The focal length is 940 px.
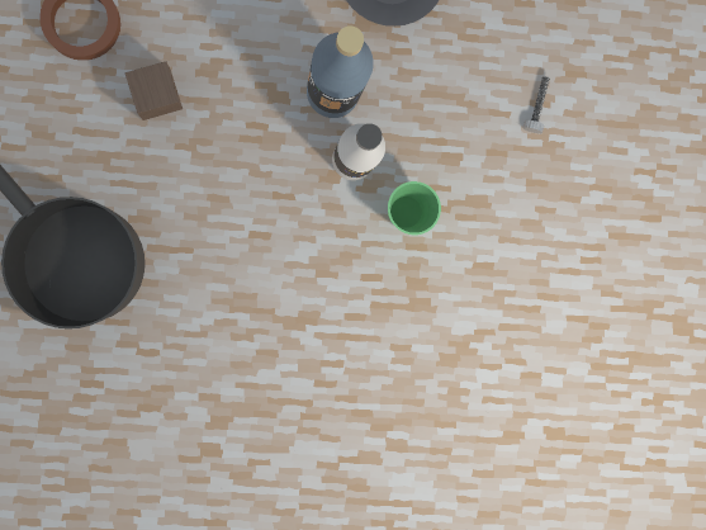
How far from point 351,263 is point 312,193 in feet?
0.374

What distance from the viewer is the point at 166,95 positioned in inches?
49.79

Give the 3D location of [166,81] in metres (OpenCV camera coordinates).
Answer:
(-0.250, -0.246, 1.265)

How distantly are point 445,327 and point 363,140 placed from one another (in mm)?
359

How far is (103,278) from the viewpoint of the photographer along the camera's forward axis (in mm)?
1308

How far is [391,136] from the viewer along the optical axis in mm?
1348

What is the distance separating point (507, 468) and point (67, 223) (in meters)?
0.712

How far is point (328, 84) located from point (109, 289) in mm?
431

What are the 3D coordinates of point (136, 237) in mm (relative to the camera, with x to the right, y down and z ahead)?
(-293, -37, 1277)

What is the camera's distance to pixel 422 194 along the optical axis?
1.305 meters

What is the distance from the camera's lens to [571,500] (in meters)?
1.365

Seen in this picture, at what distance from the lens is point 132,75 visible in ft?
4.137

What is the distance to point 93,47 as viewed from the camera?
1290 millimetres

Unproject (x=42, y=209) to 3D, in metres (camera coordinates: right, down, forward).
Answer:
(-0.407, -0.072, 1.241)

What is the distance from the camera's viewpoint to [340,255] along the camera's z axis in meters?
1.340

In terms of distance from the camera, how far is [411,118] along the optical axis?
4.431 feet
